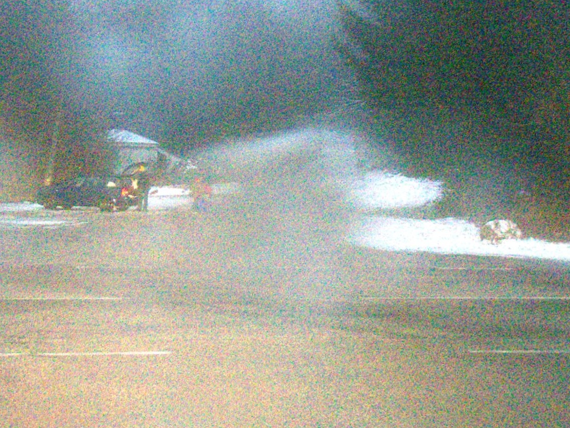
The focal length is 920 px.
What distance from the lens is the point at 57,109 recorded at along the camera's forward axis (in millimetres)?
42020

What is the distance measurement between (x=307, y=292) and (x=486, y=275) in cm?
374

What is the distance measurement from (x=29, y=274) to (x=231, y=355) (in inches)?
246

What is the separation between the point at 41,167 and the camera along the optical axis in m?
40.4

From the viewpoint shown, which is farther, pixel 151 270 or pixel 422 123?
pixel 422 123

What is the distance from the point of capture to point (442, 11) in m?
36.6

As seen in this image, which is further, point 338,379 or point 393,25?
point 393,25

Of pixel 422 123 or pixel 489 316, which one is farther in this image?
pixel 422 123

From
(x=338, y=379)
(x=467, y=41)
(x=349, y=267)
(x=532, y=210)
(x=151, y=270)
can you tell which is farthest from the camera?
(x=467, y=41)

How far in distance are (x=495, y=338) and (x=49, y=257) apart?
932cm

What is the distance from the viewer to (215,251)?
18262 millimetres

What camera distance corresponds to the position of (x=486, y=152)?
3771cm

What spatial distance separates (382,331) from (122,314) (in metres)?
2.73

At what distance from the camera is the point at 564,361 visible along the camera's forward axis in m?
7.88

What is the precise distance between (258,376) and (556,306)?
5.40 meters

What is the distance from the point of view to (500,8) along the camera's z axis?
36.8 m

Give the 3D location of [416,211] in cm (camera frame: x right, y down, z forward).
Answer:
(532, -12, 3835)

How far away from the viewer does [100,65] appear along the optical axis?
136 feet

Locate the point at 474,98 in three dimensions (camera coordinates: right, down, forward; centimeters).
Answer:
(733, -430, 3651)

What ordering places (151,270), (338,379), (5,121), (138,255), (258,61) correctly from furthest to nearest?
(258,61) > (5,121) > (138,255) > (151,270) > (338,379)

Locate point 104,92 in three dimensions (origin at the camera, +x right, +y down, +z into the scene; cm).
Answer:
(-896, -577, 4497)

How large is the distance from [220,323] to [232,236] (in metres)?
13.5

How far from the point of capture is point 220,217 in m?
33.2
